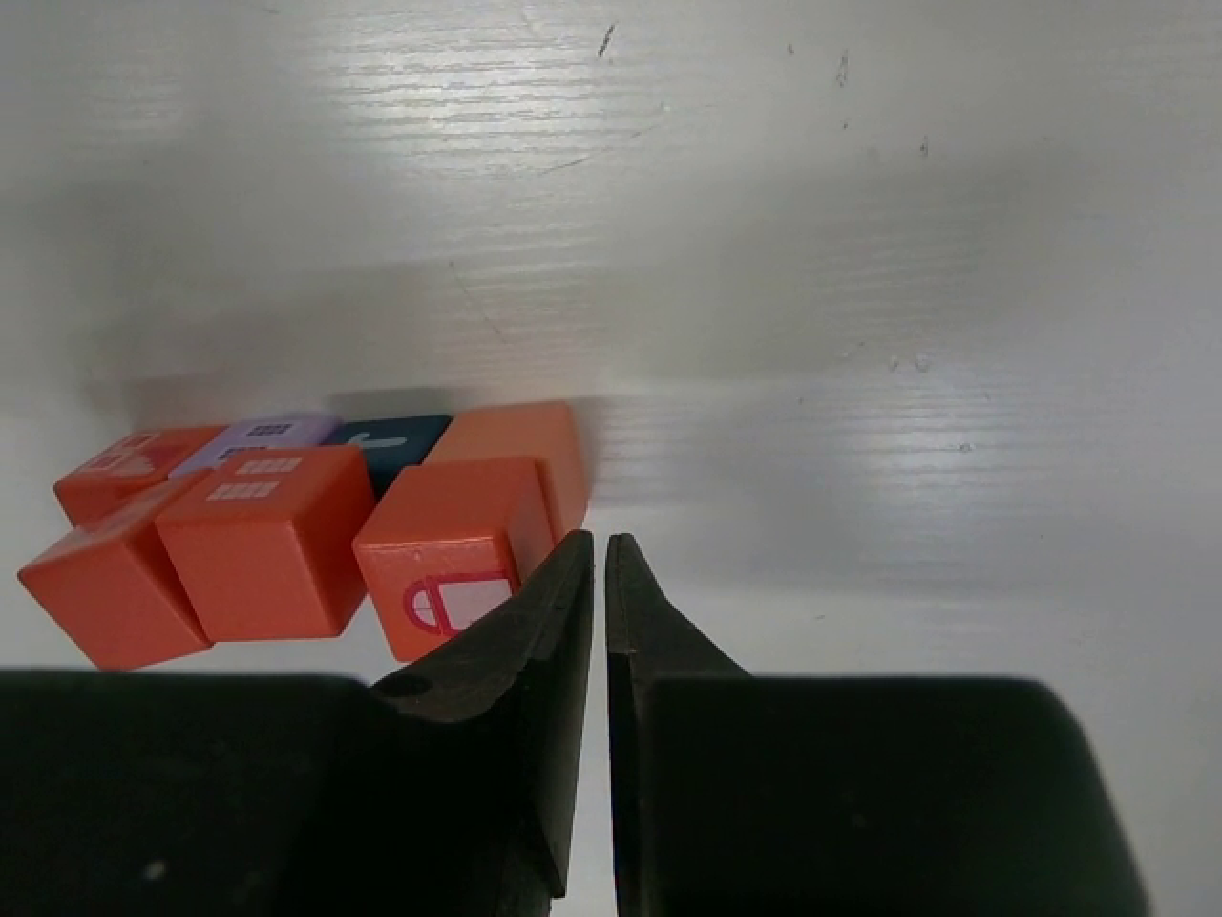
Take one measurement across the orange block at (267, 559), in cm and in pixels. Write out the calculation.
Physical span ≈ 3.9 cm
Opposite edges: (262, 452), (272, 637)
Span in the image = √((272 - 262)² + (637 - 452)²) = 185 px
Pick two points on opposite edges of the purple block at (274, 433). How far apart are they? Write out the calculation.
Physical span ≈ 3.3 cm
Opposite edges: (198, 451), (338, 420)
Span in the image = √((338 - 198)² + (451 - 420)²) = 143 px
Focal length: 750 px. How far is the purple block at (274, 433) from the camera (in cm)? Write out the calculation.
Depth = focal length · physical span / span in the image = 750 · 3.3 / 143 = 17.3 cm
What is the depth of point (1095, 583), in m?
0.193
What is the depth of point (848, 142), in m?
0.151
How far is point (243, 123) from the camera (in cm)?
16.0
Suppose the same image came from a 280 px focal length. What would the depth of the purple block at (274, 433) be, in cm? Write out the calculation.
Depth = focal length · physical span / span in the image = 280 · 3.3 / 143 = 6.5 cm
